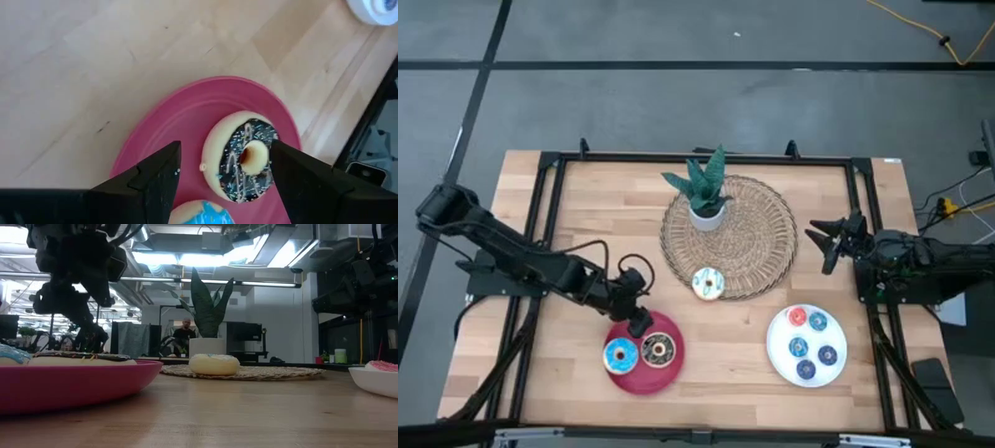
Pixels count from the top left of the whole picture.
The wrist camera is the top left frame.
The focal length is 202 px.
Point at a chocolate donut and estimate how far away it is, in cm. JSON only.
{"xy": [244, 164], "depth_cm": 17.8}
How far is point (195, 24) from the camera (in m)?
0.179
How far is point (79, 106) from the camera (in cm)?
14.1
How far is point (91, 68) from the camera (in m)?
0.142
